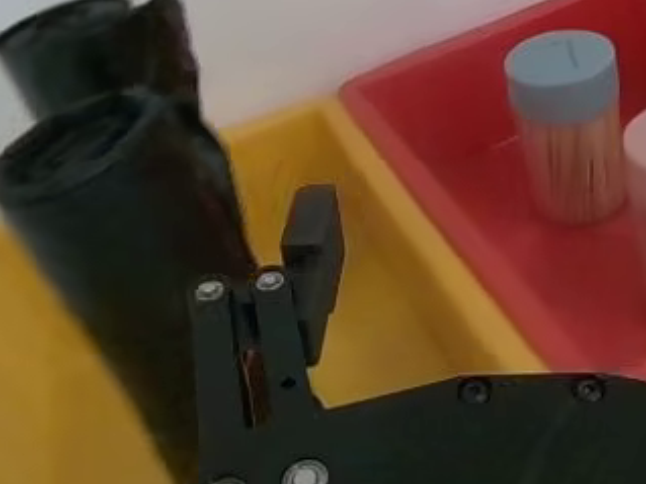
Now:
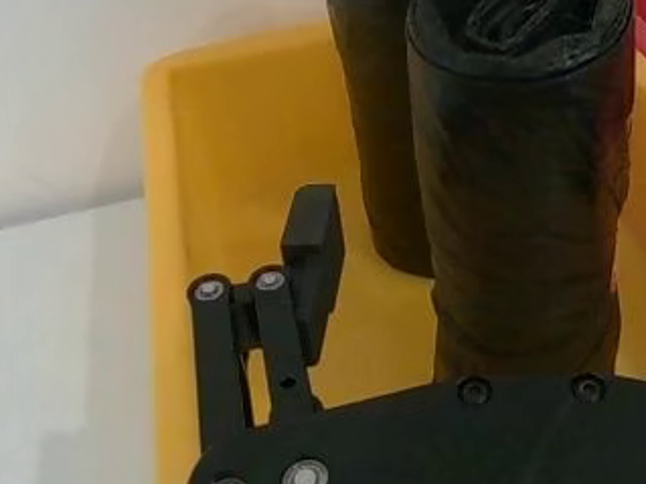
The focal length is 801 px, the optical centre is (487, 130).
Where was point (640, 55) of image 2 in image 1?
[370, 150]
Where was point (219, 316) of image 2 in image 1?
on the gripper
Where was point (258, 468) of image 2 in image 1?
on the gripper
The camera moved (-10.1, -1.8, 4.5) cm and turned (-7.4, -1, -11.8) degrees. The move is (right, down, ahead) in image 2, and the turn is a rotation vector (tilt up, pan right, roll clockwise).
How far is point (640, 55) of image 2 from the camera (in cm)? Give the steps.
In image 1: (370, 150)
Lens distortion: small
Without the rotation = (370, 150) rotated by (7.4, 1, 11.8) degrees = (392, 24)
Parallax in x = 392 - 640 = -248 px
Pixels from centre = 392 - 487 = -95 px
Depth = (focal length * move right - pixels from centre * move ahead) / parallax = (801 * (-10.1) - (-95) * 4.5) / (-248) = (-8090.1 - (-427.5)) / (-248) = -7662.6 / (-248) = 30.9 cm
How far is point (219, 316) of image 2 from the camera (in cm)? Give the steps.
In image 1: it moves with the camera, so can't triangulate
Depth: about 14.6 cm
